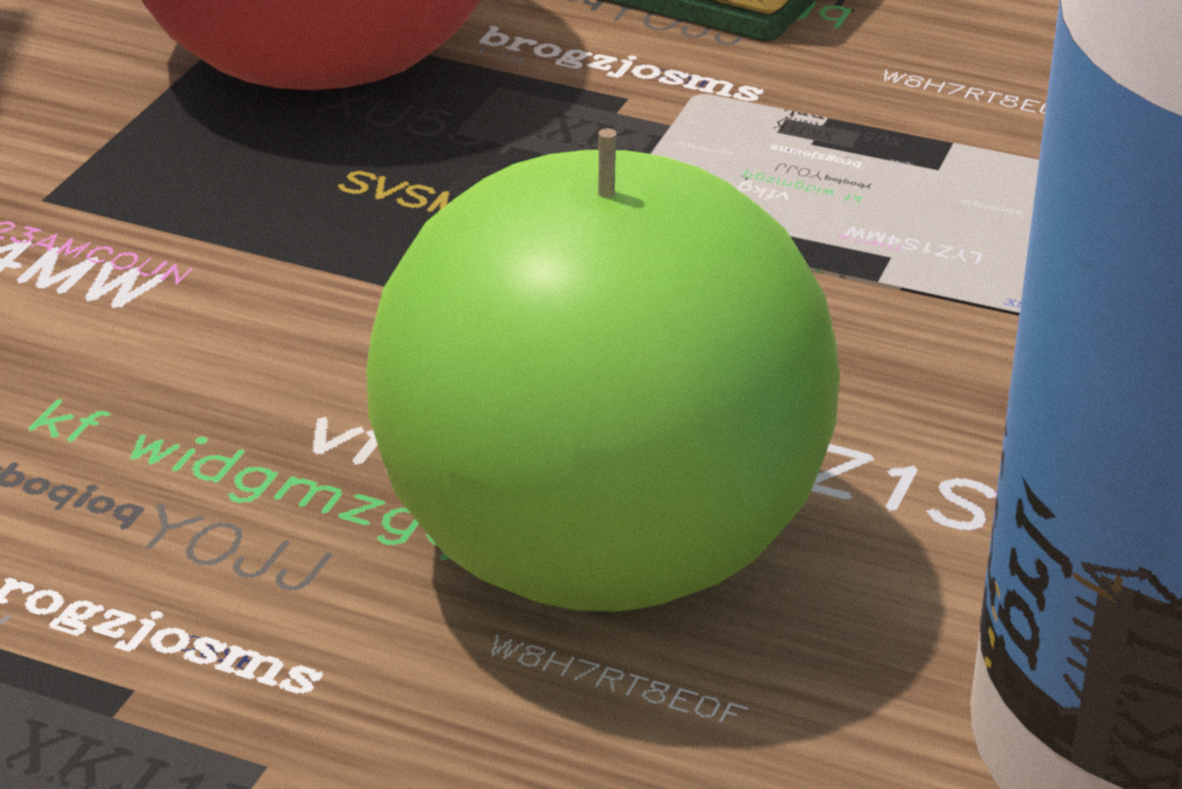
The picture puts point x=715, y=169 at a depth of 523 millimeters.
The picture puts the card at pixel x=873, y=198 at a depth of 515 millimeters.
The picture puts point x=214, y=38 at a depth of 518 millimeters.
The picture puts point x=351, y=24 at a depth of 512 millimeters.
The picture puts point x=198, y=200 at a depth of 513 millimeters.
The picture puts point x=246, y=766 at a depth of 387 millimeters.
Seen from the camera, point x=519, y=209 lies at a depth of 389 millimeters.
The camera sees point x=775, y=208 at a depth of 511 millimeters.
